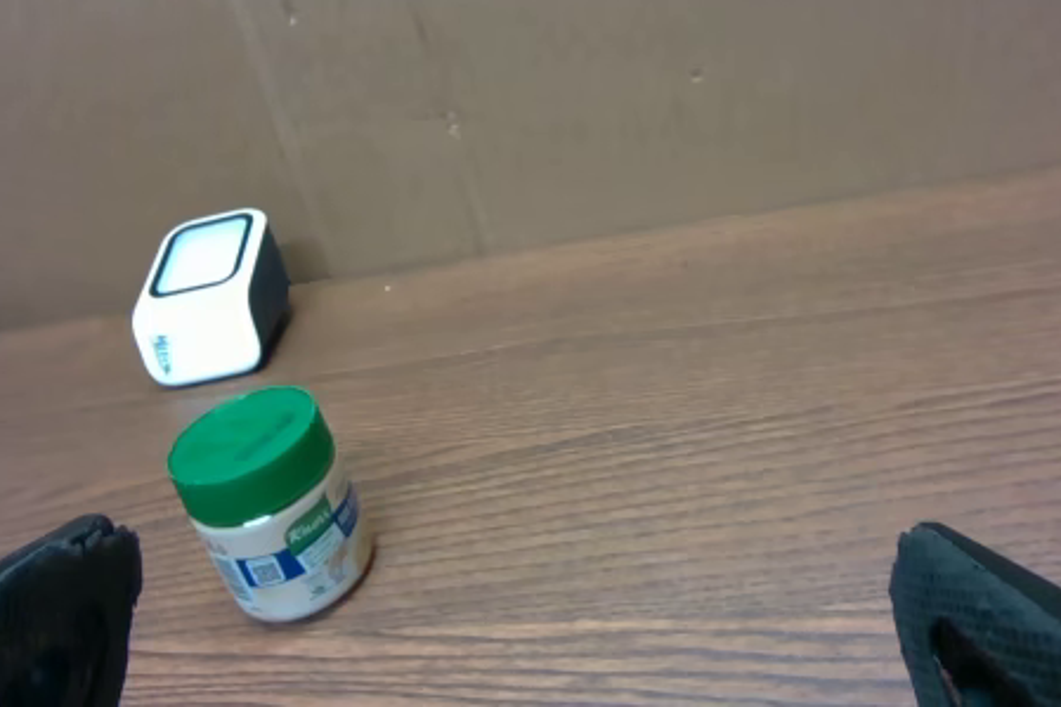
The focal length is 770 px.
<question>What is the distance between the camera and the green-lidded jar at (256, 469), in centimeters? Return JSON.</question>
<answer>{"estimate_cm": 30.2}</answer>
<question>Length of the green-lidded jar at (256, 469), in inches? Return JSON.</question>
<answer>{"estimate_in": 3.9}</answer>
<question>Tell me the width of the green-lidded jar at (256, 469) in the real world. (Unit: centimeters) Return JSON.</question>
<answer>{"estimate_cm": 6.2}</answer>
